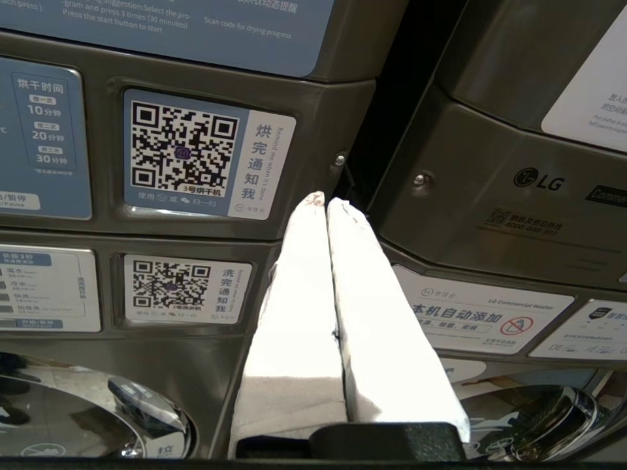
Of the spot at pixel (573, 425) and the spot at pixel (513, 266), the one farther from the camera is the spot at pixel (573, 425).
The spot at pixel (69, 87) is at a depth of 21.8 centimeters.
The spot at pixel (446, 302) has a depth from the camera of 41.3 centimeters.
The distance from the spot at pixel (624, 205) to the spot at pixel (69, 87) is 38.7 centimeters.
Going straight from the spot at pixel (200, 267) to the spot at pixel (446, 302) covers 23.0 centimeters.
